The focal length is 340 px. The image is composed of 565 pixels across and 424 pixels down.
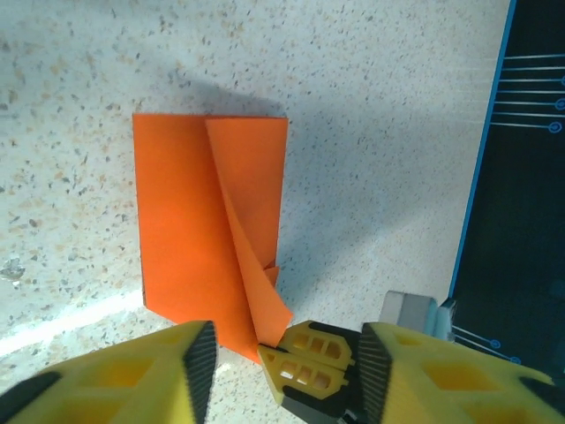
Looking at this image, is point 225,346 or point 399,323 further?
point 225,346

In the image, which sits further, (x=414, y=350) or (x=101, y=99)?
(x=101, y=99)

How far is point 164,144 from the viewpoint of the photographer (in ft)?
0.542

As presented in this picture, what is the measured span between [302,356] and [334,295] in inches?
4.75

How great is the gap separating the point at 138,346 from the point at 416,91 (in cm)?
37.0

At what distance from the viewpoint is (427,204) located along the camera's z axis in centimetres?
46.4

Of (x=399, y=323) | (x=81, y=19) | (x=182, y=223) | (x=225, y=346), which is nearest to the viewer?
(x=81, y=19)

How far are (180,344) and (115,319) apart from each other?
4.76 inches

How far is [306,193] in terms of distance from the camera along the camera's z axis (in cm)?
26.5

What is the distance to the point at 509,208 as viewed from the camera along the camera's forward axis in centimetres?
63.7

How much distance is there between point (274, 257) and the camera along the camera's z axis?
0.251 meters

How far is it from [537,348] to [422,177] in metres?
0.485

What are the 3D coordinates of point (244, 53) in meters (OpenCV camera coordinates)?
(-0.022, -0.089, 0.193)

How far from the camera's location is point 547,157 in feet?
1.919

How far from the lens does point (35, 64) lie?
12.7 centimetres

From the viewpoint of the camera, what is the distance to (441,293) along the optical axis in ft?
2.089

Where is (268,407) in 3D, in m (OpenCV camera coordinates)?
(-0.012, 0.171, 0.298)
